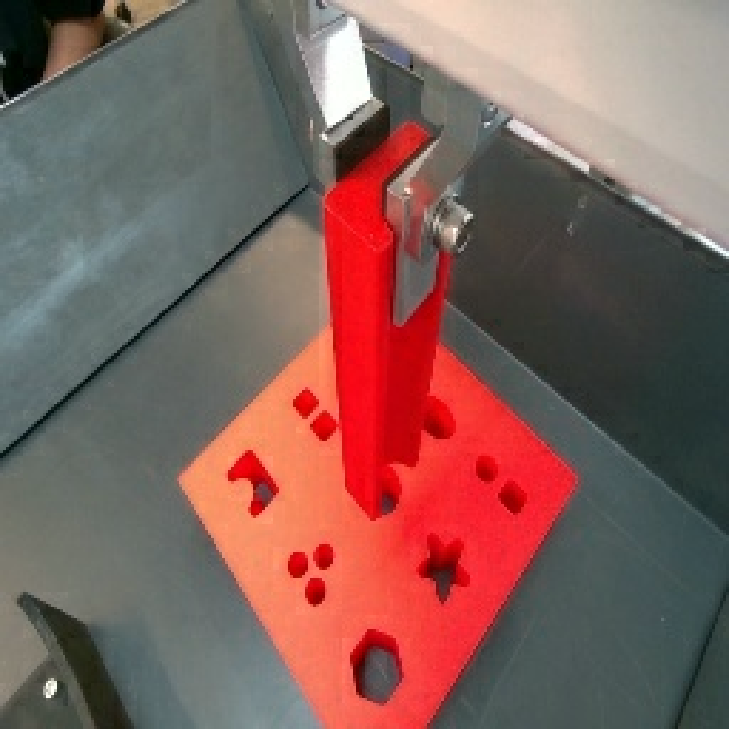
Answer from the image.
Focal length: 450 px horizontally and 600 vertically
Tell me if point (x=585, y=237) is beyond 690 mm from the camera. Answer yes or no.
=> No
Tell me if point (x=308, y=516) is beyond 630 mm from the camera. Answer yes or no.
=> No
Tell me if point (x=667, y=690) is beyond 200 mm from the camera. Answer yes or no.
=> Yes
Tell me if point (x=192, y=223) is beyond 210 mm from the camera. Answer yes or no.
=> Yes
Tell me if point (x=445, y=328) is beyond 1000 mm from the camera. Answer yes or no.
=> No
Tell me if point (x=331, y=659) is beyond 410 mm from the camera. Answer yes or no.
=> No
